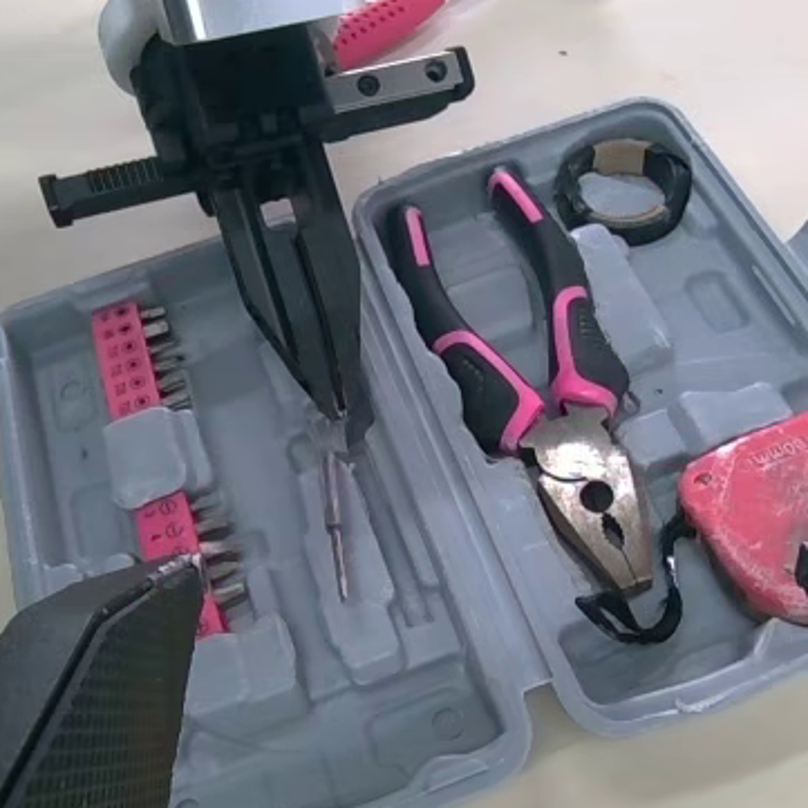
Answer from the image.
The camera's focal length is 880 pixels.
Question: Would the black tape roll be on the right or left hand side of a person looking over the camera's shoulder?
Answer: right

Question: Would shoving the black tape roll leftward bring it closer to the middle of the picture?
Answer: yes

